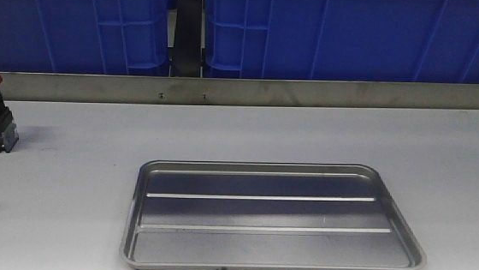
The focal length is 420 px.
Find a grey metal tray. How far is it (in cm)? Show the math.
Location: (261, 217)
Endpoints: (129, 215), (404, 219)
Size in the image = √((404 − 129)² + (219 − 215)²) = 275 px
Real size ≈ 23.8 cm
Distance from the camera = focal length × real size ÷ size in the image = 420 × 23.8 ÷ 275 = 36.3 cm
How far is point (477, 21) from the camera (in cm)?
50.8
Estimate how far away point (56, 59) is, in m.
0.54
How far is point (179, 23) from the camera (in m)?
0.68
